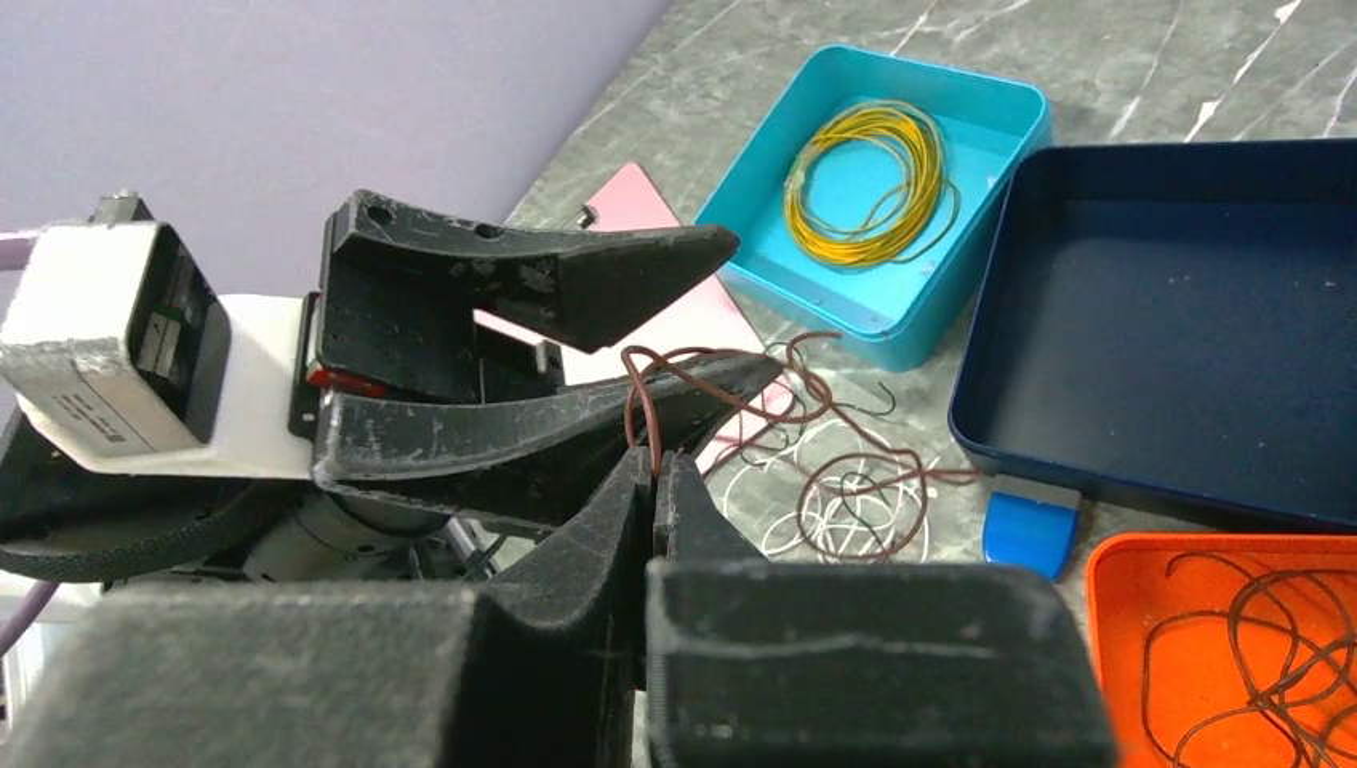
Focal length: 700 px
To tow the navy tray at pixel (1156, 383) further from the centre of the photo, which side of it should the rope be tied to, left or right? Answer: right
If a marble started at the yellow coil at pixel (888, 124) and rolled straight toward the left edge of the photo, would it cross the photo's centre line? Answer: yes
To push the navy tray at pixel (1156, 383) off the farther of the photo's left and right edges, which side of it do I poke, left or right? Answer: right
